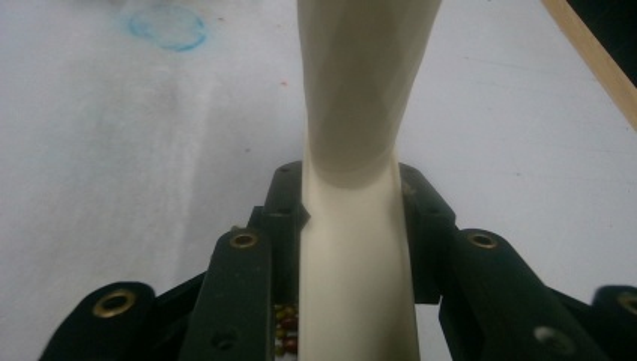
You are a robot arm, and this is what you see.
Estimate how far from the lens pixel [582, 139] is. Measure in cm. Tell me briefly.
Pixel [582, 139] is at a depth of 26.5 cm.

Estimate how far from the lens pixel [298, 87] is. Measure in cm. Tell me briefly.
Pixel [298, 87] is at a depth of 21.5 cm.

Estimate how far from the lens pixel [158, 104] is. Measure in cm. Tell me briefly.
Pixel [158, 104] is at a depth of 18.2 cm.

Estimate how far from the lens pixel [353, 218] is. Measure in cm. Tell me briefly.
Pixel [353, 218] is at a depth of 8.8 cm.

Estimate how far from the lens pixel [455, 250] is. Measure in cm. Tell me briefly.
Pixel [455, 250] is at a depth of 7.1 cm.

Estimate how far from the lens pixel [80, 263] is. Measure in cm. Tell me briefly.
Pixel [80, 263] is at a depth of 13.3 cm.

